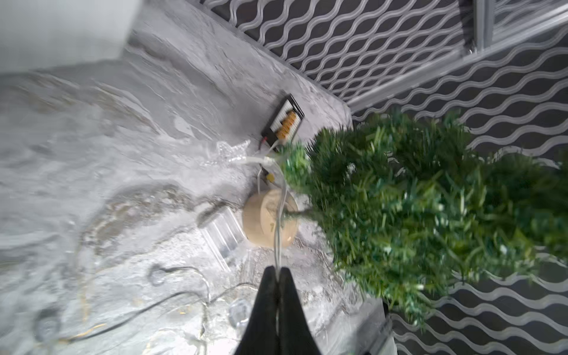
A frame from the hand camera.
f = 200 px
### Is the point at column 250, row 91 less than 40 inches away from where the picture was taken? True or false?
true

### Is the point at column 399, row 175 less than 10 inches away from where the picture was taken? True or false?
true

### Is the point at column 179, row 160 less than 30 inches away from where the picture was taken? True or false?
true

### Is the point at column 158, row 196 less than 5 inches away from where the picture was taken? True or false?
false

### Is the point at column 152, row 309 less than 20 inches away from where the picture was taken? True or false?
true

